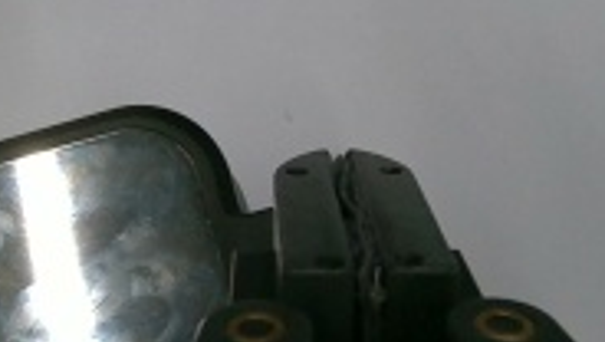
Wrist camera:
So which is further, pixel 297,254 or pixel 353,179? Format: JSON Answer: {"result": "pixel 353,179"}
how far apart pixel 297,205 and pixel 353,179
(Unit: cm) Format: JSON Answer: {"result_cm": 1.5}
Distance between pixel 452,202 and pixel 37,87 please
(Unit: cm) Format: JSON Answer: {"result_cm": 13.3}
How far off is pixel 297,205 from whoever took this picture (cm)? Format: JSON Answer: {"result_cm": 9.3}
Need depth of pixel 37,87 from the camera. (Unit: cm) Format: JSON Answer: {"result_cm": 22.3}
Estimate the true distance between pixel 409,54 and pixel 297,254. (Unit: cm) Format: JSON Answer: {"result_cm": 15.2}
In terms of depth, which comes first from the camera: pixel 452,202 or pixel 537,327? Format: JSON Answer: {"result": "pixel 537,327"}
